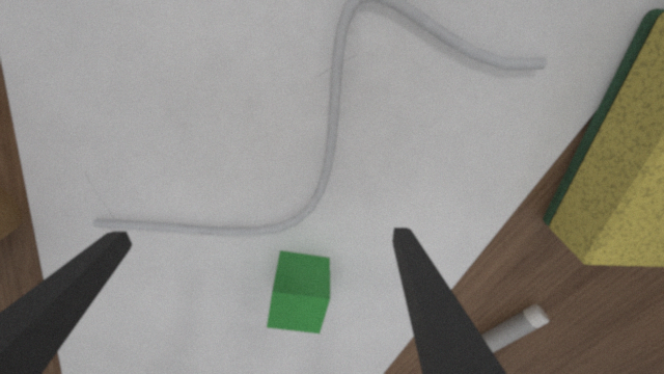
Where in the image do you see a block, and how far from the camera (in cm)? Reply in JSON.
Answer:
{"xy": [300, 292], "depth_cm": 17.6}

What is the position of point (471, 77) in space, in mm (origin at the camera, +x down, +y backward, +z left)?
(-52, -145, -66)

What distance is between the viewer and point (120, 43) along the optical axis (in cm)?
13.6

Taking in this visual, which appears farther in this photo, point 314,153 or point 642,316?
point 642,316

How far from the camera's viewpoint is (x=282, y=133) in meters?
0.159

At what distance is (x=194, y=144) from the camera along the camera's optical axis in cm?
16.2

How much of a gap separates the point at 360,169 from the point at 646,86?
12.8 cm

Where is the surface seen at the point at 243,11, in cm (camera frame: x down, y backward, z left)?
(-7.4, -13.0, 3.8)

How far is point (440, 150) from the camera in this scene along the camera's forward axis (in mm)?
164

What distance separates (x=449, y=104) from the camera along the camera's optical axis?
0.152 metres

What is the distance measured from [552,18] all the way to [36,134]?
252 millimetres

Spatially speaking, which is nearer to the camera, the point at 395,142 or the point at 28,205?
the point at 395,142

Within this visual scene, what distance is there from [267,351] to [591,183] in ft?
0.840

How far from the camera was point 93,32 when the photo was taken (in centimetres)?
13.4

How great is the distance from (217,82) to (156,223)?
9.7 cm

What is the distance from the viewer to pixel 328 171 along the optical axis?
16.5cm

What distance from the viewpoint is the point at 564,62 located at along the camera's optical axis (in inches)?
5.59

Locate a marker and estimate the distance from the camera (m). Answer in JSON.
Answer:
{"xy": [516, 327], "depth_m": 0.230}

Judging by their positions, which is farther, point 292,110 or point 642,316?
point 642,316
